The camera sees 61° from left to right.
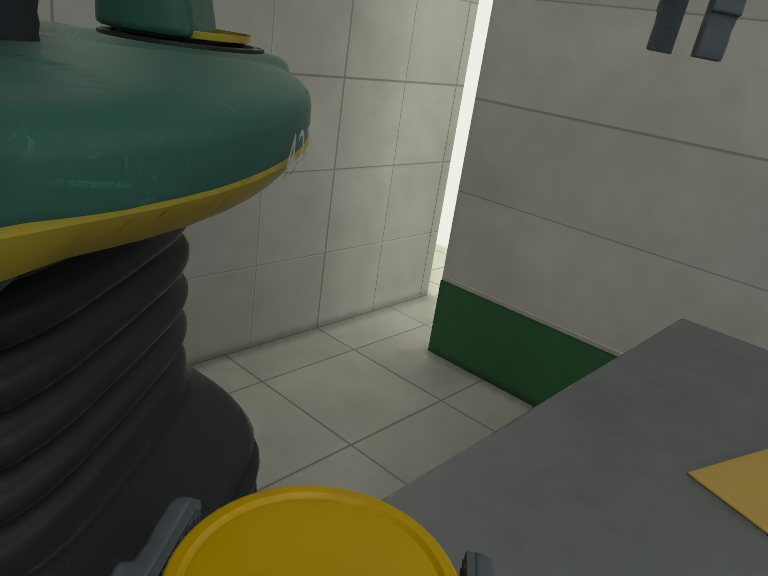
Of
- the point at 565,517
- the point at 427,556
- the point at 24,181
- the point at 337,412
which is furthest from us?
the point at 337,412

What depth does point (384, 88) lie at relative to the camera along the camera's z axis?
2.24 m

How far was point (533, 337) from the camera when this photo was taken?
2.06 metres

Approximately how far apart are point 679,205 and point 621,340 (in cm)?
41.5

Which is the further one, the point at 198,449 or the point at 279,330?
the point at 279,330

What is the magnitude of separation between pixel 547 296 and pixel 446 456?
1.940ft

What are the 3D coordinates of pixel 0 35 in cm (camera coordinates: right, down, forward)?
(-20.2, -13.3, 34.2)

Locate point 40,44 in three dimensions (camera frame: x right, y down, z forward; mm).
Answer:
(-185, -131, 350)

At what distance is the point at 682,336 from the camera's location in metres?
0.91

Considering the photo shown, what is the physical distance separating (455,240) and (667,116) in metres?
0.78

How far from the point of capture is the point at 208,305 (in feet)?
6.61

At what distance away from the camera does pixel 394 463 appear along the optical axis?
5.667 feet

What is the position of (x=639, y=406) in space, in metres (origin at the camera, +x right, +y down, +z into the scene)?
(0.278, 0.129, 0.706)

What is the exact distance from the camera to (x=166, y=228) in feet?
0.89

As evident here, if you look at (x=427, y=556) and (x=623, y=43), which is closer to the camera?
(x=427, y=556)

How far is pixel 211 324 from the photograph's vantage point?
204.8 cm

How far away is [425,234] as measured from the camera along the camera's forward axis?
2715 millimetres

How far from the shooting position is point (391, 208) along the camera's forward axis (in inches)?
98.17

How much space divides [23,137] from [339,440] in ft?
5.43

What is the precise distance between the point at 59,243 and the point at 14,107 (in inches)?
1.77

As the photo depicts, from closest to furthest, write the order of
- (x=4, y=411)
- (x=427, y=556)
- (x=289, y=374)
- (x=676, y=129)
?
1. (x=427, y=556)
2. (x=4, y=411)
3. (x=676, y=129)
4. (x=289, y=374)

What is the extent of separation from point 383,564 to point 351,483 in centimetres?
144.5
